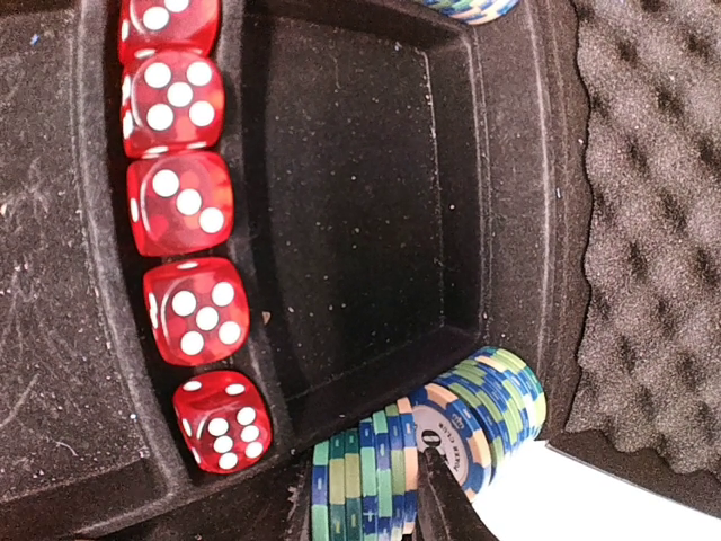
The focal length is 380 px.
- i need the depth for the point at 450,97
In cm, please.
- It's 10 cm away.
- The point at 519,391 is it farther from camera than the point at 187,20? Answer yes or no.
- Yes
- Depth reading at the point at 109,367, in cm?
- Somewhere near 6 cm.
